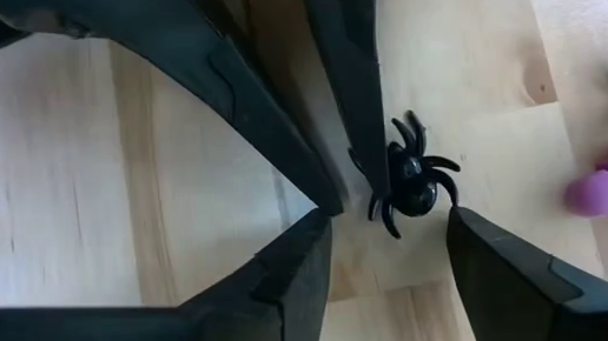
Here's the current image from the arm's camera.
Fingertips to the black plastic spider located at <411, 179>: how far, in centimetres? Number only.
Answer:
1.5
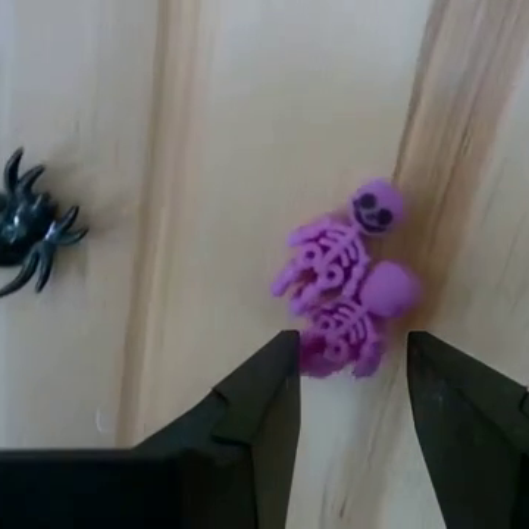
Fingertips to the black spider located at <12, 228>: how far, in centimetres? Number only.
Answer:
8.3
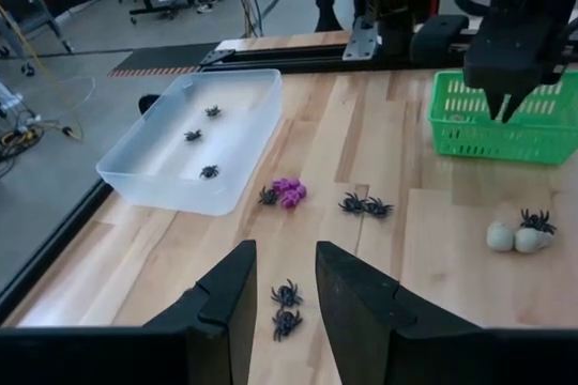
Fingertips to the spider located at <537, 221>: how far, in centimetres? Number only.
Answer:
33.5
